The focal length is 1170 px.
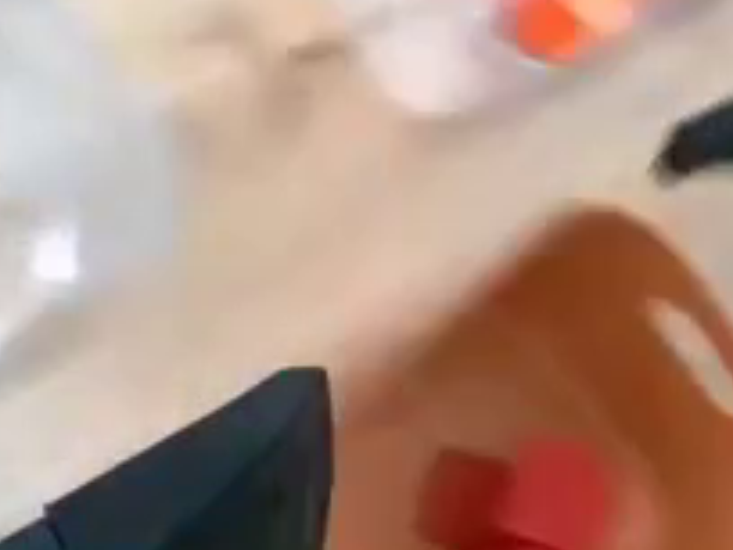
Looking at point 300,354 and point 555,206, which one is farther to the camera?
point 555,206

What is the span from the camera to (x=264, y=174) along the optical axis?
1.307ft

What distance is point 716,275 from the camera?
0.46 m

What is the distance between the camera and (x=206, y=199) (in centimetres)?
39.0

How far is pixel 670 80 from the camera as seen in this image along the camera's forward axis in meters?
0.47

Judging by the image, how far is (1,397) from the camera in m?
0.35

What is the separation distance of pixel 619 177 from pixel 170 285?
0.18 meters

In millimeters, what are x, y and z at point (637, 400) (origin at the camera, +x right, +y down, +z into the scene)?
(97, 45, 409)

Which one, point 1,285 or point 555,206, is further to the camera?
point 555,206

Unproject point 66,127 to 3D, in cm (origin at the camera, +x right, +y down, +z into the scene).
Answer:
(-9.2, -4.6, 37.7)

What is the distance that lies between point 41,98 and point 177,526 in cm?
32.0

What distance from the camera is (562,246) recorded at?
372 mm

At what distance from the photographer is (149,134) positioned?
1.268 feet

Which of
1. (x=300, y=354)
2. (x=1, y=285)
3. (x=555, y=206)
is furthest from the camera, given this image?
(x=555, y=206)

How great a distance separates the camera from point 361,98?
41.8 centimetres

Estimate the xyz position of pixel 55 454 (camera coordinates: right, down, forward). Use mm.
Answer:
(-89, 52, 357)

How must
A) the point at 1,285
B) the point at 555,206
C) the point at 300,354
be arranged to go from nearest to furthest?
the point at 1,285 < the point at 300,354 < the point at 555,206

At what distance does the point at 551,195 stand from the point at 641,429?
0.09 metres

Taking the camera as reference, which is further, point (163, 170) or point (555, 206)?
point (555, 206)

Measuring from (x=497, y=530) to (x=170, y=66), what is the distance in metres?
0.18

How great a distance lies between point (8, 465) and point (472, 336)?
0.15 m

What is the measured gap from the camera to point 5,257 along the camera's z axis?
362mm

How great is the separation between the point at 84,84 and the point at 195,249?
6.3 cm
